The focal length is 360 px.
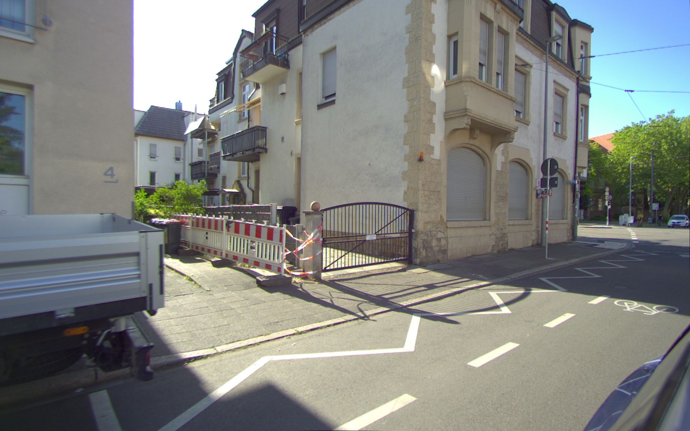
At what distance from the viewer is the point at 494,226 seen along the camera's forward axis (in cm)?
1248

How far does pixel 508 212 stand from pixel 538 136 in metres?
4.62

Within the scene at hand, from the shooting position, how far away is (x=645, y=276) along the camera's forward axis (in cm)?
834

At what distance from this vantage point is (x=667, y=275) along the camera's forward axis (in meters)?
8.40

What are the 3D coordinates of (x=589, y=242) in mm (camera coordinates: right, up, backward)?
(11588, -1390, -16627)

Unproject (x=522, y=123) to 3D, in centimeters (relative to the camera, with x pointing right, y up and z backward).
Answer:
(738, 346, -1446)

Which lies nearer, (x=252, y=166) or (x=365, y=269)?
(x=365, y=269)

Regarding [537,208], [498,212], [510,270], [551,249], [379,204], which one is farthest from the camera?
[537,208]

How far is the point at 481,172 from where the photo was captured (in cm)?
1228

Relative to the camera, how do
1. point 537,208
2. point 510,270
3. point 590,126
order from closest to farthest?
point 510,270 < point 537,208 < point 590,126

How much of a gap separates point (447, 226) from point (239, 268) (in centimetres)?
620

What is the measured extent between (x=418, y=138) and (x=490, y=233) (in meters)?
4.65

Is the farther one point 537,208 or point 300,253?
point 537,208

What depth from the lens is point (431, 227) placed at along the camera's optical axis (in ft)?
33.4

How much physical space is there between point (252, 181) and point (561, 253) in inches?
632

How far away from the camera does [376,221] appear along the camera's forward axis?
36.2 ft

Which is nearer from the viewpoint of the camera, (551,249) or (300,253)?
(300,253)

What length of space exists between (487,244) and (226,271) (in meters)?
8.75

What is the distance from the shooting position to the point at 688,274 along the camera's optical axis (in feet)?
28.0

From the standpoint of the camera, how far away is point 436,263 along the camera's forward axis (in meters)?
9.86

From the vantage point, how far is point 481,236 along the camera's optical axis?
38.9 ft

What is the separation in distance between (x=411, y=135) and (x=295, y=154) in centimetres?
673

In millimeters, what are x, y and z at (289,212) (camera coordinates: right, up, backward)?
(-2152, -57, -14976)
